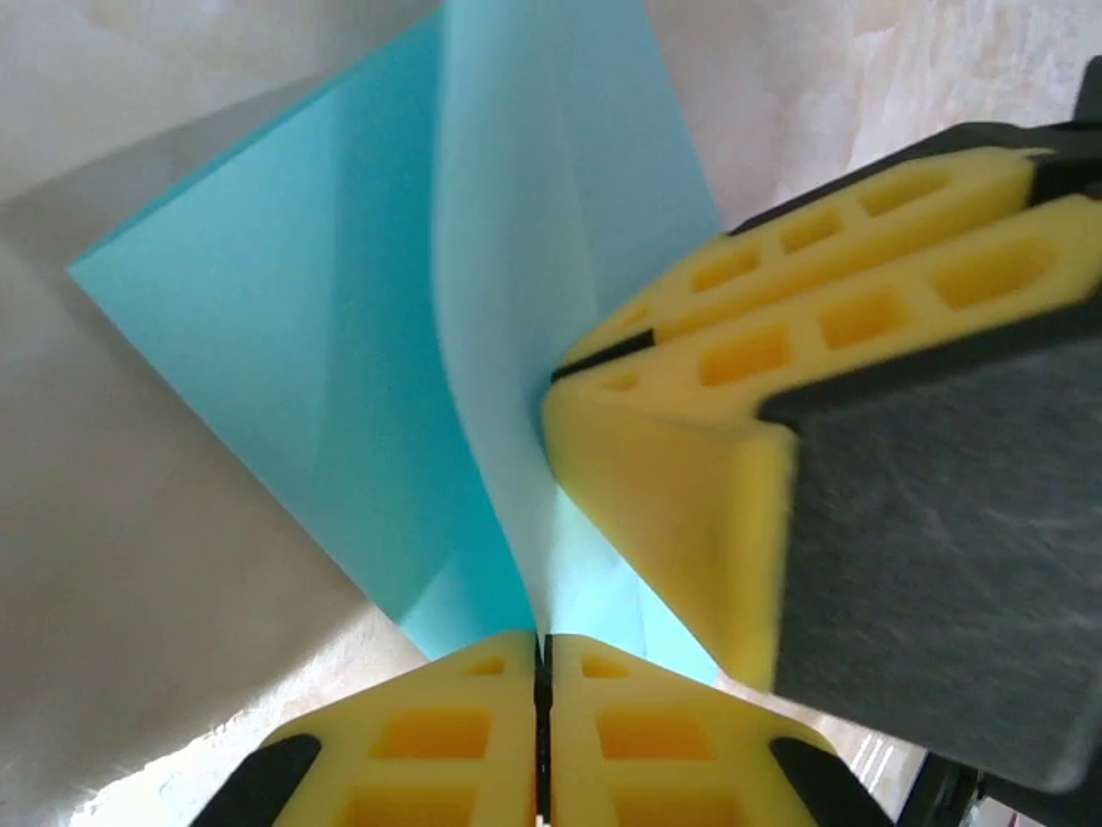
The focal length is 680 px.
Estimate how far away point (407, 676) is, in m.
0.077
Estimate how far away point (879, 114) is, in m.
0.175
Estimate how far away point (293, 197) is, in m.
0.080
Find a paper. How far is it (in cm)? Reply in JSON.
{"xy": [453, 211], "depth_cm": 9.5}
